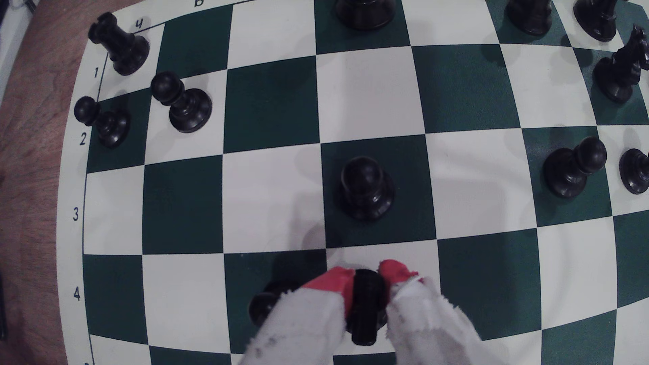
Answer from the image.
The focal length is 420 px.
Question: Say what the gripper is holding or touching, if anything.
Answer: a black chess piece

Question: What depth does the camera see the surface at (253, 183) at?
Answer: ~14.8 cm.

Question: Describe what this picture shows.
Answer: A gripper with red-tipped fingers reaches over a green and white checkered board with dark game pieces on it, resting on a brown wooden surface.

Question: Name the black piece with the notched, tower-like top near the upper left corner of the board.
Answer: a rook

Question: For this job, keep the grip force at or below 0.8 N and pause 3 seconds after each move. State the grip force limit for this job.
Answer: 0.8 N

